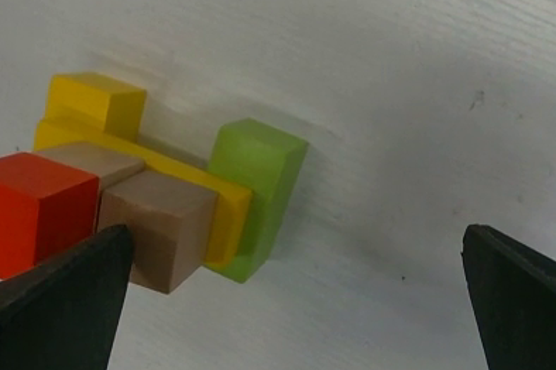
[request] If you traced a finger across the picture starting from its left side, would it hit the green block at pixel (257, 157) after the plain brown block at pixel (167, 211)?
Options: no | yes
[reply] yes
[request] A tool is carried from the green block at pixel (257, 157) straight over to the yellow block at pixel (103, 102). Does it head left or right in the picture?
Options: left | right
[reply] left
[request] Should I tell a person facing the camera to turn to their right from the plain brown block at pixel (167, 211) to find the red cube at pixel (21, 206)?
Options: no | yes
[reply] yes
